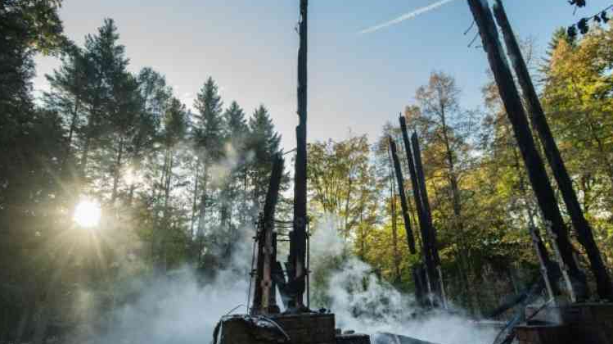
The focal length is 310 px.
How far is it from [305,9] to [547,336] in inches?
437

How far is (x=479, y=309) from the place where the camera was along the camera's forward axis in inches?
577

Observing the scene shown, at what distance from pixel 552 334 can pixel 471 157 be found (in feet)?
38.4

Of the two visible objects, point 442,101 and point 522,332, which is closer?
point 522,332

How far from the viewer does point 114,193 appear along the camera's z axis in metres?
19.9

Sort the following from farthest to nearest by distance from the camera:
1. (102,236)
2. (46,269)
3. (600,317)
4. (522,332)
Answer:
1. (102,236)
2. (46,269)
3. (522,332)
4. (600,317)

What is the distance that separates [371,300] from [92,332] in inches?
513

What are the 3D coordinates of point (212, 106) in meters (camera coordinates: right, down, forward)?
(-8.15, -5.67, 28.97)

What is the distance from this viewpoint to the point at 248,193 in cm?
2667

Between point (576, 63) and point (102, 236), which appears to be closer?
point (576, 63)

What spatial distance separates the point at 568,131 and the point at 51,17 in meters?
15.3

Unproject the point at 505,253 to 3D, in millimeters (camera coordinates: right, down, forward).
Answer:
(9229, 3779, 13669)

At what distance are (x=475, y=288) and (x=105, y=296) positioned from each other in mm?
18402

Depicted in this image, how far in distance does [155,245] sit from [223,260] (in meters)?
4.33

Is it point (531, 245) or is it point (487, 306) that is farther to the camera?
point (487, 306)

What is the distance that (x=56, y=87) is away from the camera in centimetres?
1992

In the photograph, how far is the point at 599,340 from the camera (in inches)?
184

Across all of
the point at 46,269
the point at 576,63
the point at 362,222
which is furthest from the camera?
the point at 362,222

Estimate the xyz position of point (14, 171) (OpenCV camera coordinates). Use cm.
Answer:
(-1228, 4, 1448)

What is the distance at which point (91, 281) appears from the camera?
51.1 feet

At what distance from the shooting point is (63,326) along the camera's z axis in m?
14.4

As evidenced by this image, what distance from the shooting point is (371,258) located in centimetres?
1940

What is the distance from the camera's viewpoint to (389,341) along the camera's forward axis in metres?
7.88
